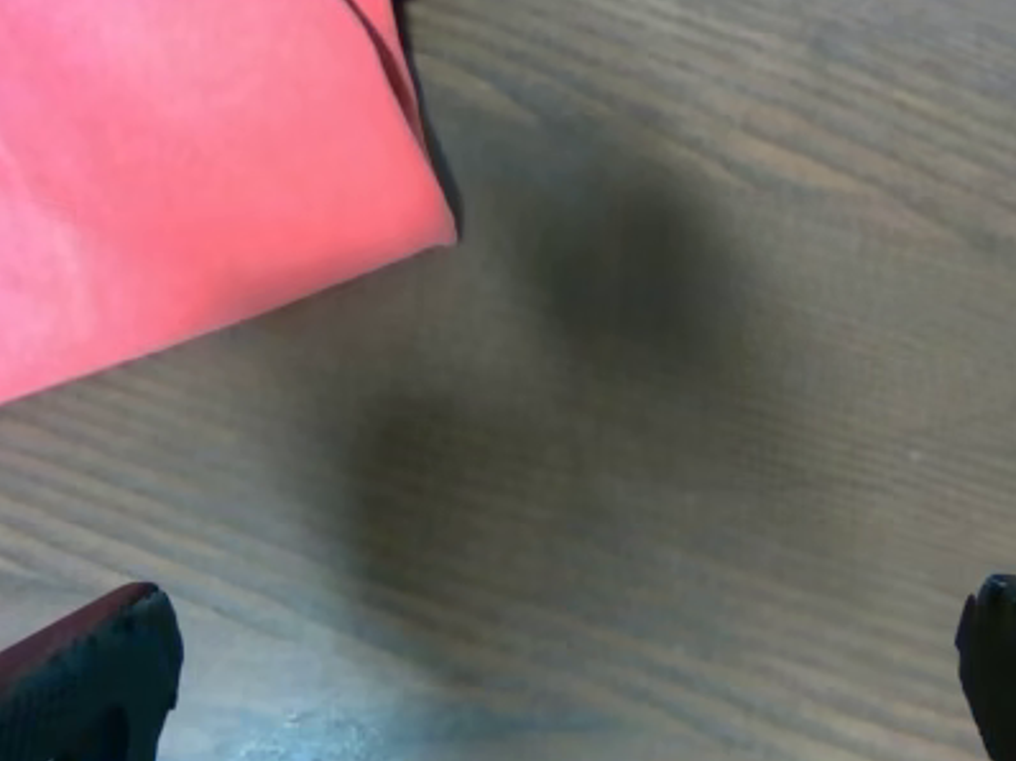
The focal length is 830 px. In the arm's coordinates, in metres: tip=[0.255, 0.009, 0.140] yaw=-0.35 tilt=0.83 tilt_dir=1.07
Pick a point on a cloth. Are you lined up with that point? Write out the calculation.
Cloth: pixel (88, 151)
Going straight down, the gripper lands at: (479, 634)
Gap right in the image ~ -0.110 m
Gap up in the image ~ 0.116 m
Image right, in the arm's axes = (cos(yaw), sin(yaw)) = (cos(-0.35), sin(-0.35)) = (0.939, -0.343)
Image up, in the arm's axes = (-sin(yaw), cos(yaw)) = (0.343, 0.939)
Move = gap right * image right + gap up * image up = -0.110 * (0.939, -0.343) + 0.116 * (0.343, 0.939) = (-0.064, 0.147) m
New position = tip + move = (0.255, 0.009) + (-0.064, 0.147) = (0.191, 0.156) m
Distance to move = sqrt((-0.064)**2 + 0.147**2) = 0.160 m
Lined up (within 0.02 m)? 0.160 >= 0.02, so no
